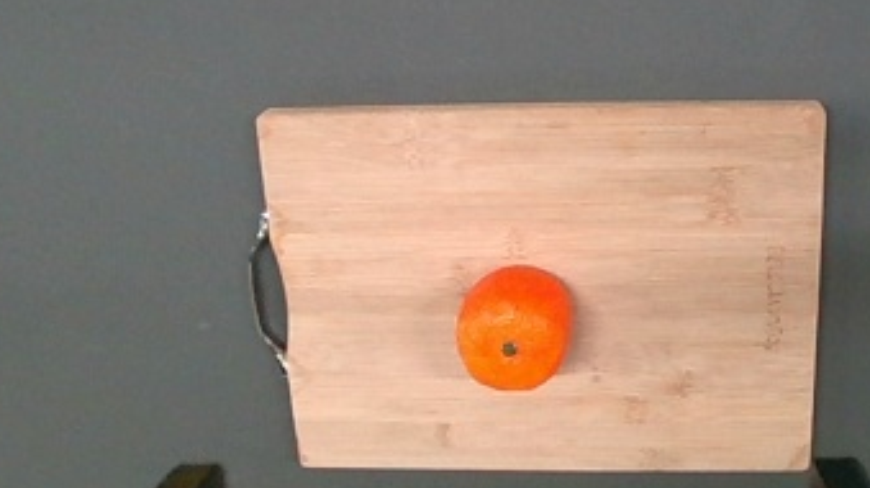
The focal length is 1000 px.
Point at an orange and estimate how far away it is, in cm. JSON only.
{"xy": [517, 306], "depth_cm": 55.7}
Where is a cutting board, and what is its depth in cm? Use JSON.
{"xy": [676, 214], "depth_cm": 58.7}
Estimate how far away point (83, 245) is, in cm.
62.8
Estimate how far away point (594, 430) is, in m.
0.630
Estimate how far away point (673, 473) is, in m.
0.646
